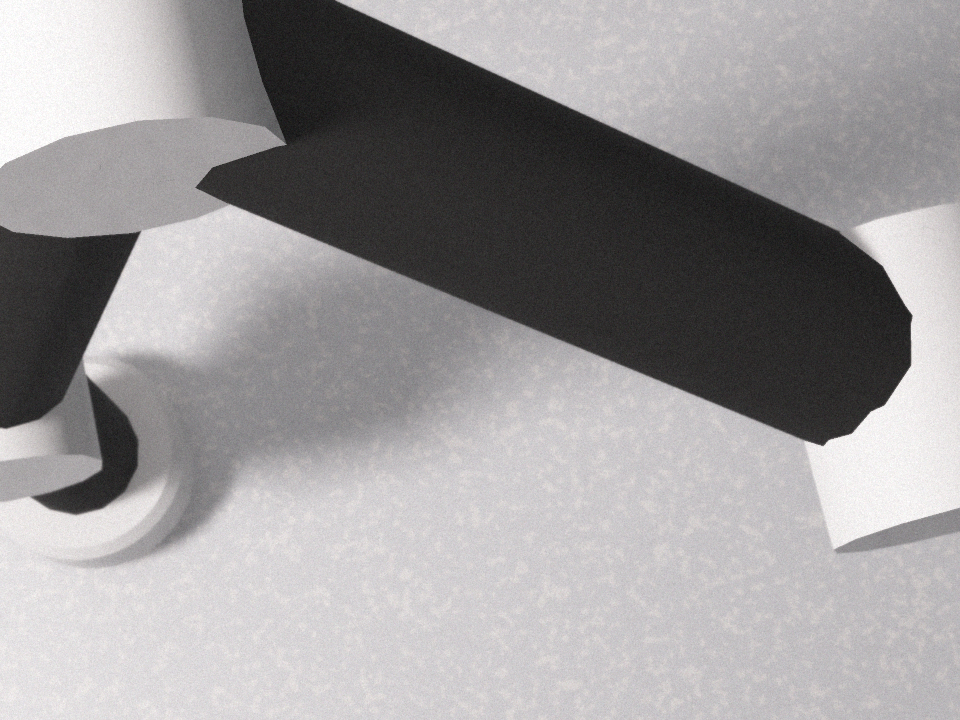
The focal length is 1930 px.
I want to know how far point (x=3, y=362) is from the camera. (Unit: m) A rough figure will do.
0.51
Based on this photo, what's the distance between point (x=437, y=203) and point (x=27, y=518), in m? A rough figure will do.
0.39
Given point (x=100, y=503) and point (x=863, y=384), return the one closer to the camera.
point (x=863, y=384)
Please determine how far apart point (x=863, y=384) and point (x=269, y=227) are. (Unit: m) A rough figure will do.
0.41
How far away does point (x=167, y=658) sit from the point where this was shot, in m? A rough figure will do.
0.74
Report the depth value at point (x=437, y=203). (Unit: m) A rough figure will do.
0.38
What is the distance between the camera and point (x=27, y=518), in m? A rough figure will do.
0.72
